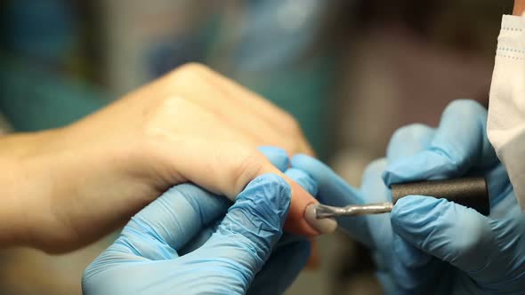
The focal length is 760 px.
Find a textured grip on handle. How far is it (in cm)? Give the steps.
Position in the image: (449, 192)
Opposite edges: (391, 187), (488, 195)
Apparent size = sqrt((488 - 391)**2 + (195 - 187)**2) = 97 px
Actual size ~ 3.4 cm
Distance = focal length * actual size / apparent size = 760 * 3.4 / 97 = 26.6 cm
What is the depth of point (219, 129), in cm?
28.7
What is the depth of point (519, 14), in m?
0.237
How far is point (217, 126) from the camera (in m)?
0.288
